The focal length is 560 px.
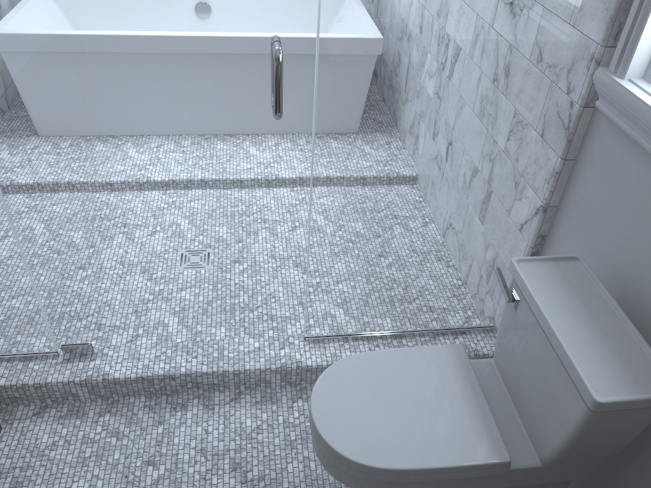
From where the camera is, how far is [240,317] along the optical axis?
3.39 m

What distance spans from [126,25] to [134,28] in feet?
0.21

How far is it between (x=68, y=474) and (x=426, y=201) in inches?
131

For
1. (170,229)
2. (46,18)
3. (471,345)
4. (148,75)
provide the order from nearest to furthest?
(471,345), (170,229), (148,75), (46,18)

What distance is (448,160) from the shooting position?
425 centimetres

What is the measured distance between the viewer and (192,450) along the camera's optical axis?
1764 mm

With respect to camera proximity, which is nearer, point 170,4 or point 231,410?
point 231,410

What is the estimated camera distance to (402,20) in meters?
4.81

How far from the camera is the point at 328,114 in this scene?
4.52 metres

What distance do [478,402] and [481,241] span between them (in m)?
2.83

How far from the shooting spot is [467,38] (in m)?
4.20

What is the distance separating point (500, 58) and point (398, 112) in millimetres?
1009

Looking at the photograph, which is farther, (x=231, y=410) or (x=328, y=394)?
(x=231, y=410)

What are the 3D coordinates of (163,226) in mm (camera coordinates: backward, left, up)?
(-3637, 1044, 113)

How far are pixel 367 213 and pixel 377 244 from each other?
270 millimetres

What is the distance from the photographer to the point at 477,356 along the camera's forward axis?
2.00m

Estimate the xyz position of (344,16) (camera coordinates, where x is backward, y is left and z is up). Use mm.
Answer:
(-4970, -165, 2009)

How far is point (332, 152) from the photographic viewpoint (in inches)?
173

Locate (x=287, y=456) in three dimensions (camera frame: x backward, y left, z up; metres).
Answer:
(-1.76, 0.12, -0.67)

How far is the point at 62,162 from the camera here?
3.94 m

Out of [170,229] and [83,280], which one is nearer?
[83,280]

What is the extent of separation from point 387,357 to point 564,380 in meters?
0.45

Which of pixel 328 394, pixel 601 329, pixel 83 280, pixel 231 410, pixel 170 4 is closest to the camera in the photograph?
pixel 601 329
